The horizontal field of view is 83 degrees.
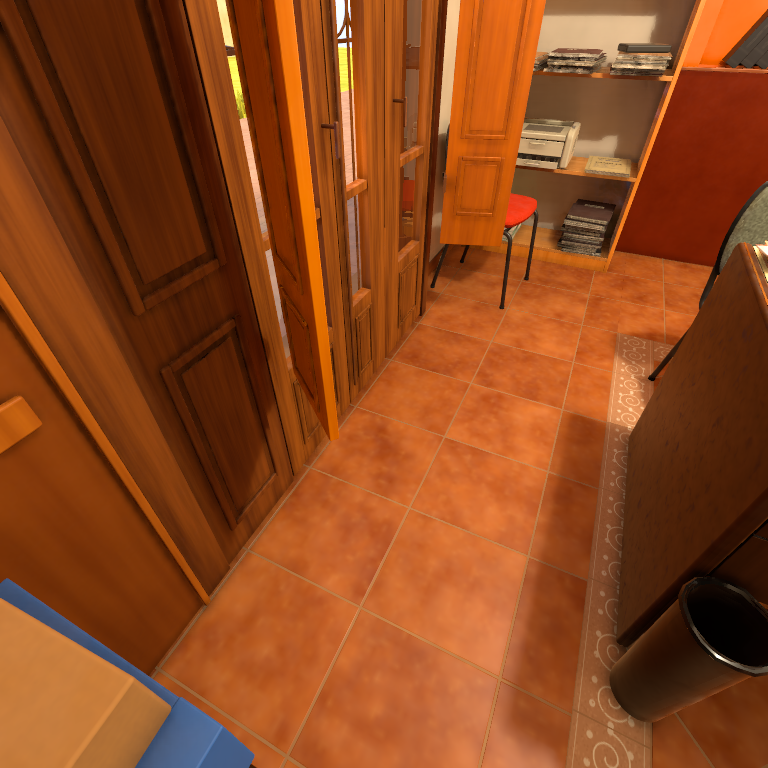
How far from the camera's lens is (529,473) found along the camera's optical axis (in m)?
1.489

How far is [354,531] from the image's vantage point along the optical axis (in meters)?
1.325

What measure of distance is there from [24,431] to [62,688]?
1.602 feet

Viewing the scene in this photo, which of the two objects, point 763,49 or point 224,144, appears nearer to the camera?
point 224,144

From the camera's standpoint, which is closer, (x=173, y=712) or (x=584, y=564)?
(x=173, y=712)

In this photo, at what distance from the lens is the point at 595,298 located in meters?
2.384

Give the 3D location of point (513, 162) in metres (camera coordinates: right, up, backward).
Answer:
(0.508, 0.868, -1.679)

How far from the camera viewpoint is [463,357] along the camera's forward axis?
1.984 meters

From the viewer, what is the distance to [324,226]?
3.924ft

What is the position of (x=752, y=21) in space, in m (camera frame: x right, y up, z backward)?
(1.858, 1.828, -2.159)

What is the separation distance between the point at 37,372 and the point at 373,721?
0.982 metres

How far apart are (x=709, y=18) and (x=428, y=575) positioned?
2856 mm

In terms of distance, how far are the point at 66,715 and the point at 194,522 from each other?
0.841 m

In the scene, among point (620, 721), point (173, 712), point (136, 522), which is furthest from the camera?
point (620, 721)

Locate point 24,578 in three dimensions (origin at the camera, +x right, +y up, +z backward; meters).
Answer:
(-0.574, -0.311, -0.684)

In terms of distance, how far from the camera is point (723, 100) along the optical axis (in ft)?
7.238

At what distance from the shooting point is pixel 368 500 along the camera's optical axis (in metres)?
1.409

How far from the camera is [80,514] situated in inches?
29.25

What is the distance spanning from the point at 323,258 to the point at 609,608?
125.3cm

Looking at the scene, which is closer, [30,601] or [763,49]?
[30,601]

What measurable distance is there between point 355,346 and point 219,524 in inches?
30.57

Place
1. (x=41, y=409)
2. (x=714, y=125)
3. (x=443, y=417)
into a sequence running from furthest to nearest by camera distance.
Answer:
(x=714, y=125) → (x=443, y=417) → (x=41, y=409)

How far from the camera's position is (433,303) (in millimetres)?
2350
